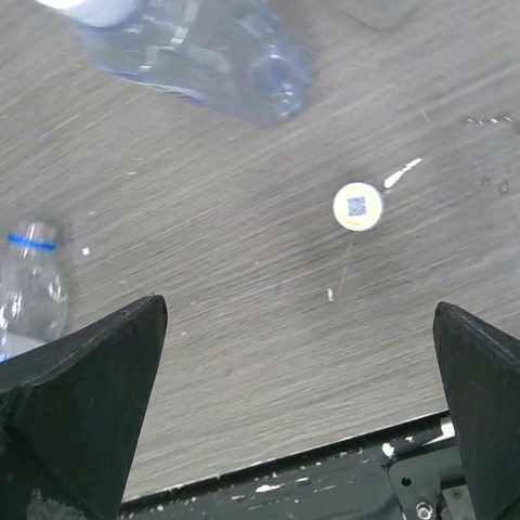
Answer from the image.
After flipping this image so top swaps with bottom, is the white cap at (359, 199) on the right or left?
right
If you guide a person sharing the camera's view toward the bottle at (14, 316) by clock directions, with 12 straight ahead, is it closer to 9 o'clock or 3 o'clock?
9 o'clock
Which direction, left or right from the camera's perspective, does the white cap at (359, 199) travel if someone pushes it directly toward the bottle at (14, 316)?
left
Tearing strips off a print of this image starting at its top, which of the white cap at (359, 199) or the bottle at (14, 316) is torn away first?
the white cap
